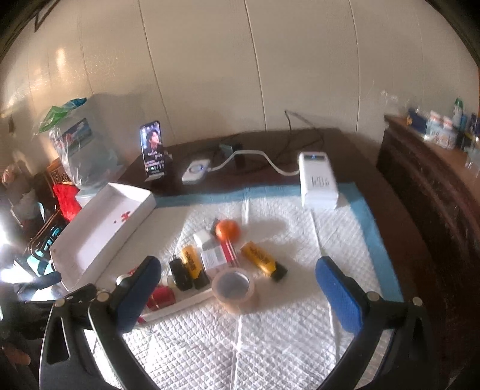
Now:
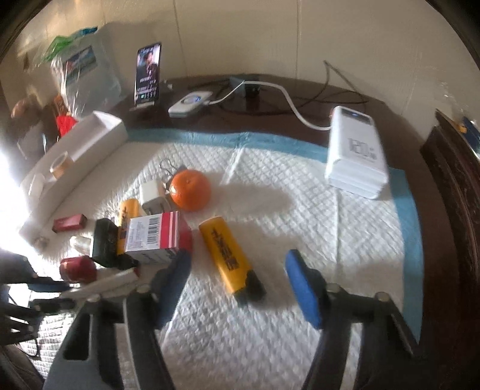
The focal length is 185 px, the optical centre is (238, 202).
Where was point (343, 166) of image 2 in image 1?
[311, 195]
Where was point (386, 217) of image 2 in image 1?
[345, 215]
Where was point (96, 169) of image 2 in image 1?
[138, 231]
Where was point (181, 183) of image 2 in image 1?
[223, 227]
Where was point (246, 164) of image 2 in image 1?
[253, 209]
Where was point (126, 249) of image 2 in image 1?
[205, 269]
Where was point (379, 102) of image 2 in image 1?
[334, 130]
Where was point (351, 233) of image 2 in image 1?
[324, 230]
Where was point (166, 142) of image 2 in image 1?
[192, 204]
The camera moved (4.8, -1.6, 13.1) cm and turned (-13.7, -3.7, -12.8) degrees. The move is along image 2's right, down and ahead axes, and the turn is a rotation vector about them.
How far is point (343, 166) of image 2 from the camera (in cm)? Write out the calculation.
Match in image 1: (311, 195)
Lens distortion: too large to triangulate
Estimated depth: about 16.3 cm
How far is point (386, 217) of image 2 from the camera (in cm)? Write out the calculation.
Match in image 1: (345, 215)
Lens distortion: too large to triangulate
Estimated depth: about 15.5 cm
